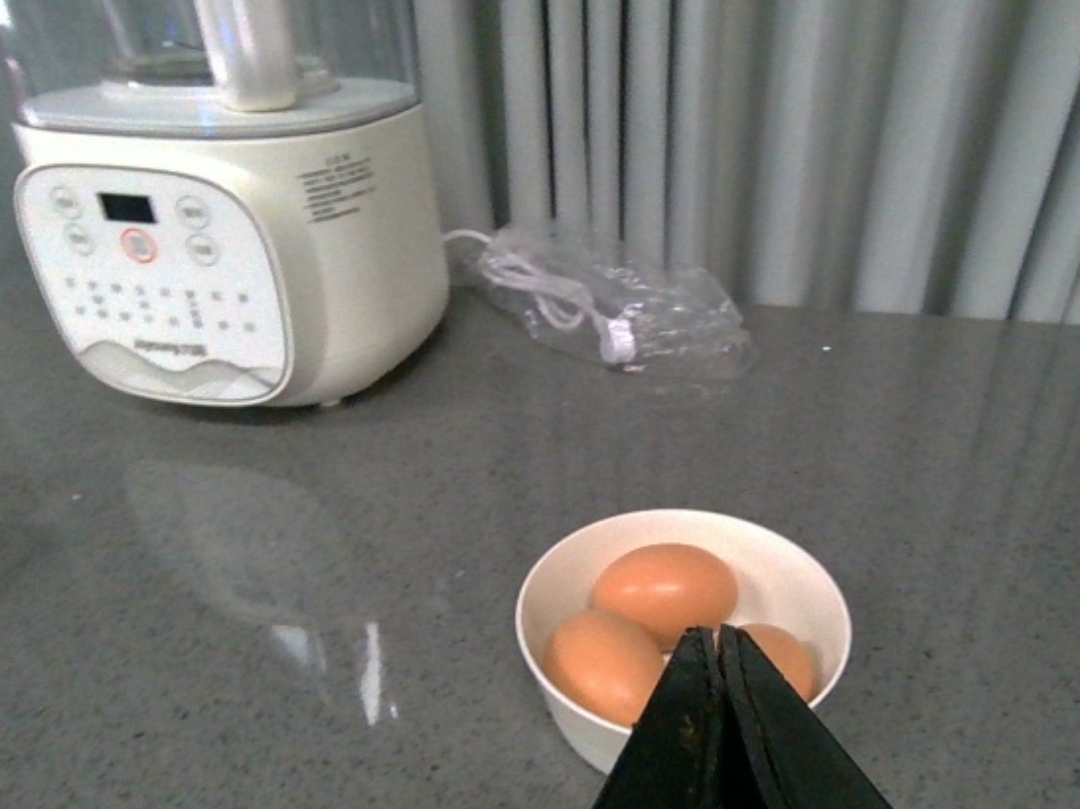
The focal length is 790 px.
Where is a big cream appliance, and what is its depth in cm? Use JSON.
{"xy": [226, 194], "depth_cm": 38.6}
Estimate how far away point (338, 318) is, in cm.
44.5
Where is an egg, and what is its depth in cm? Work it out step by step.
Position in the image: (603, 661)
Edges: (581, 705), (624, 618)
Apparent size = √((624 − 581)² + (705 − 618)²) = 97 px
Real size ≈ 3.4 cm
Depth = focal length × real size ÷ apparent size = 790 × 3.4 ÷ 97 = 27.7 cm
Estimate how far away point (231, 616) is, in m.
0.34
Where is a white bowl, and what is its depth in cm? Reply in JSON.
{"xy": [786, 592], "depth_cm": 30.9}
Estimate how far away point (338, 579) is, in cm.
36.0
